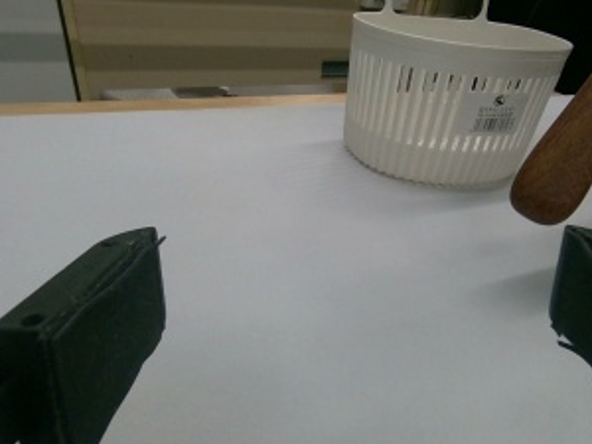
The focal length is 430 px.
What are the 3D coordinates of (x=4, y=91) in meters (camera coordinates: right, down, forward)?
(-0.806, -0.361, 1.204)

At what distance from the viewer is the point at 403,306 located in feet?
0.677

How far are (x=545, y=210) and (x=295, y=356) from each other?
133 millimetres

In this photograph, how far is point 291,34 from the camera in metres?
1.441

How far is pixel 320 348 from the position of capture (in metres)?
0.182

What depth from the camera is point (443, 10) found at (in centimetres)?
150.2

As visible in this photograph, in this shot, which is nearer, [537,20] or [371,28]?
[371,28]

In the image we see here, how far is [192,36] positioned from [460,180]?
48.86 inches

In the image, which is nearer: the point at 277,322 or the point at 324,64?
the point at 277,322

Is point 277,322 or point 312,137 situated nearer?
point 277,322

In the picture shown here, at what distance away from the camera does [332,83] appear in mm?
1603

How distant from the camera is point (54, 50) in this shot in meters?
1.202

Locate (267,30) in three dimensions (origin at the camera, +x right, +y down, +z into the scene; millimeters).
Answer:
(-93, -629, 1404)

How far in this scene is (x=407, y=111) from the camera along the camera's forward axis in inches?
11.22

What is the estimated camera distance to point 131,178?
29.3 cm

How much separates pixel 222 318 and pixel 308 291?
45 mm

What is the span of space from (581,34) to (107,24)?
126.1cm
